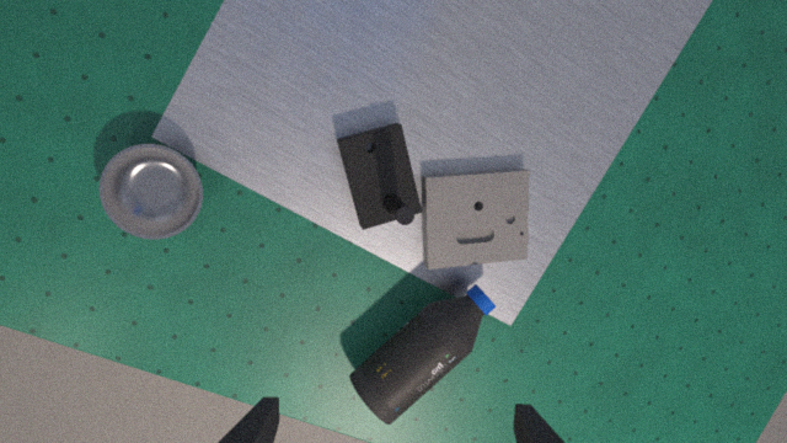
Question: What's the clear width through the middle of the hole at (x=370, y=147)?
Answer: 1.0 cm.

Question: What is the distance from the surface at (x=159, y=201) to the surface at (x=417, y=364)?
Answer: 27.6 cm.

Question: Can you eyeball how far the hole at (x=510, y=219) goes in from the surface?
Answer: 0.4 cm.

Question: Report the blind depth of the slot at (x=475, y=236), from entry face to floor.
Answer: 0.5 cm.

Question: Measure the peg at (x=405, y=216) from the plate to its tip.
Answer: 6.1 cm.

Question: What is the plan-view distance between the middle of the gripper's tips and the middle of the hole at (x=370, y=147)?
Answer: 6.4 cm.

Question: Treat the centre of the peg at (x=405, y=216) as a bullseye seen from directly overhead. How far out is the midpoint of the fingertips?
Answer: 8.2 cm.

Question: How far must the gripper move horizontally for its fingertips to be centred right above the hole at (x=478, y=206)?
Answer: 17.1 cm.

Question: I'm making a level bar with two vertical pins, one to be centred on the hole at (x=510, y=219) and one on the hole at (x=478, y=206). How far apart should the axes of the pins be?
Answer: 3.7 cm.

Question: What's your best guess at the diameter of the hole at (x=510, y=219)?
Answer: 1.0 cm.

